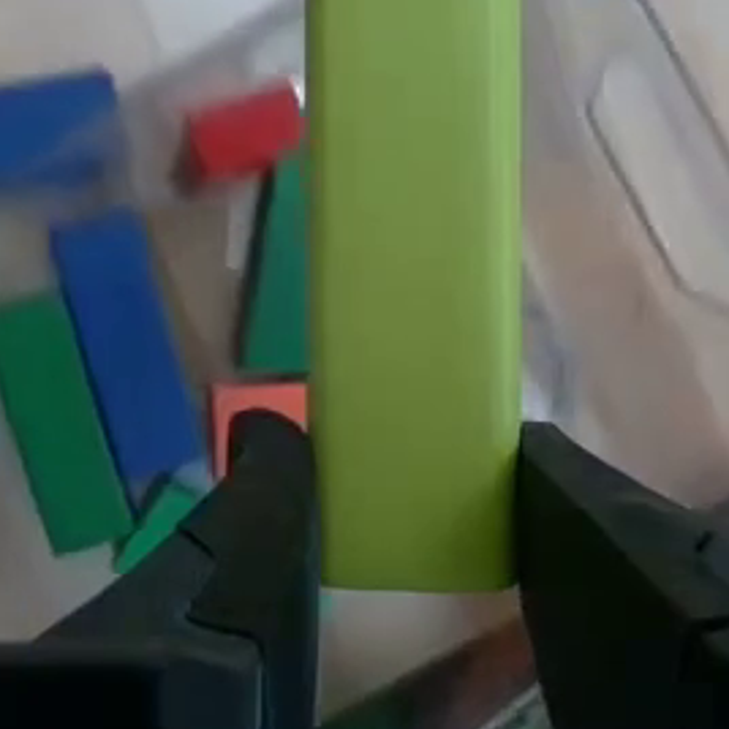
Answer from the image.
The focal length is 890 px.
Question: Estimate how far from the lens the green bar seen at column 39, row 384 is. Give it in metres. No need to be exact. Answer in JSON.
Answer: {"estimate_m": 0.25}

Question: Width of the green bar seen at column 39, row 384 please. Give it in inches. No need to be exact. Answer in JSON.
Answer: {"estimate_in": 1}

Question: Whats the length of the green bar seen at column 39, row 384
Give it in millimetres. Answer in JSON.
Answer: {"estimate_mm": 73}

